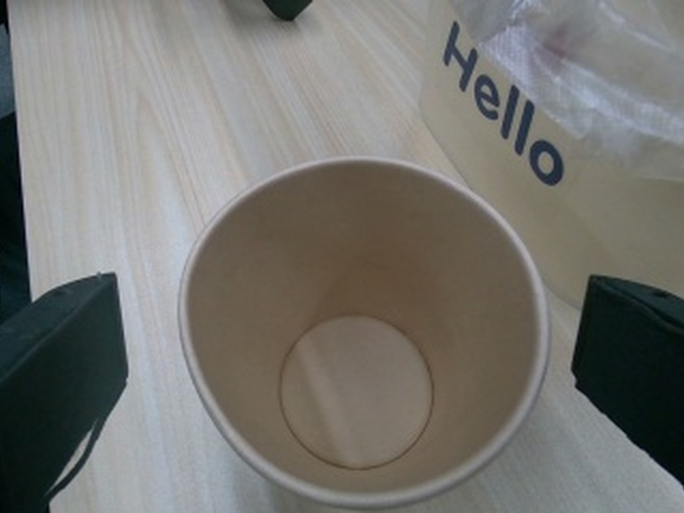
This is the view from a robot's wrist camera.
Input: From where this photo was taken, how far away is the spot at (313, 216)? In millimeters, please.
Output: 125 millimeters
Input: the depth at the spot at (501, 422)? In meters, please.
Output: 0.086 meters
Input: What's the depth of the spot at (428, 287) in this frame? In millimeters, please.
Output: 139 millimeters
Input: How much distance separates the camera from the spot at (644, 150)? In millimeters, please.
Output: 102 millimeters
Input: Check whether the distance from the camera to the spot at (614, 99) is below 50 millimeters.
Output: No
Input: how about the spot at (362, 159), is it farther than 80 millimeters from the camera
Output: Yes
